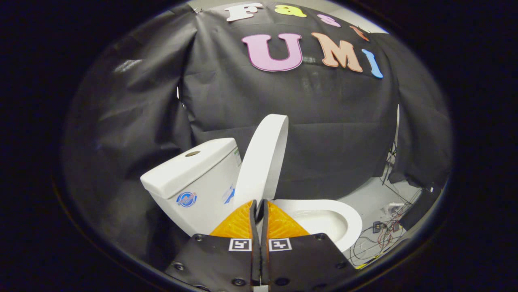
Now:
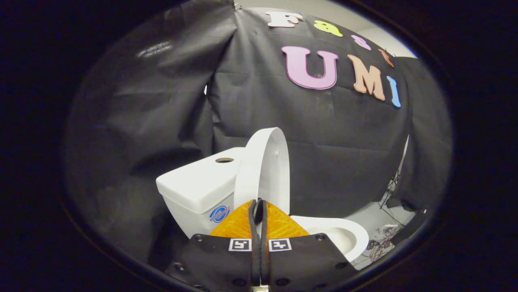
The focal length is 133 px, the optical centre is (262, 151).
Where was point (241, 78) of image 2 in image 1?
[208, 76]
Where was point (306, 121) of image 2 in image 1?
[278, 103]
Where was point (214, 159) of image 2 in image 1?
[185, 154]
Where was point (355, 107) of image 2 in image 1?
[328, 81]
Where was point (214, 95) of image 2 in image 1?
[186, 97]
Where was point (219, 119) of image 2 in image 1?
[194, 117]
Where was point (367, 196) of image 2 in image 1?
[364, 172]
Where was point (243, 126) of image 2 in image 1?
[218, 119]
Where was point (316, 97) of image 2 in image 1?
[284, 78]
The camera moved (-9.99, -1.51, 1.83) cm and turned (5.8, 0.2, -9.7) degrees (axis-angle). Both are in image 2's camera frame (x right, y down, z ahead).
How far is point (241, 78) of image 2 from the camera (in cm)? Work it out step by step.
Same point in image 1: (208, 76)
Lens distortion: too large to triangulate
Depth ≈ 54.5 cm
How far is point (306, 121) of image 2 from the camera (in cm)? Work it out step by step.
Same point in image 1: (278, 103)
Lens distortion: too large to triangulate
Depth ≈ 59.1 cm
